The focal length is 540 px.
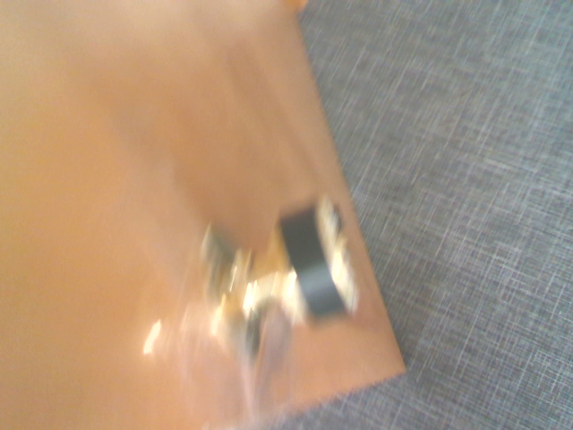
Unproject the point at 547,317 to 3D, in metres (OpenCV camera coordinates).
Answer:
(0.531, 0.206, 1.113)

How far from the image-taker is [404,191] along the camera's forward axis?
1246 mm

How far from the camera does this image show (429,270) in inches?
46.82

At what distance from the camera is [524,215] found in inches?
46.22

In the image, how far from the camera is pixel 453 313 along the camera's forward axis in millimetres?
1154

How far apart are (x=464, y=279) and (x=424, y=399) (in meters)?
0.264

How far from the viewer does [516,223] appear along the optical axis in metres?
1.173

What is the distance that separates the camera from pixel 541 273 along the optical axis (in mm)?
1137

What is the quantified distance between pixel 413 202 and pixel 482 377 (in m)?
0.394

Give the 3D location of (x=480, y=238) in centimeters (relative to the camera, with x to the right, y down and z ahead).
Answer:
(42.1, 4.9, 118.2)

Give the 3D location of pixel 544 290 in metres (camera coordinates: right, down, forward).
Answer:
(0.533, 0.153, 1.128)

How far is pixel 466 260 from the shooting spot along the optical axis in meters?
1.177

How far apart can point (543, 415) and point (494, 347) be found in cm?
15.2

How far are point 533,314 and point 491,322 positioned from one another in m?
0.083

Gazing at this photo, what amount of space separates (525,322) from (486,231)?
0.202 m

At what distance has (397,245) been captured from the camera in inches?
47.95

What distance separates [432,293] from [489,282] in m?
0.117

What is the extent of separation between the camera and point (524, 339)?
3.648ft
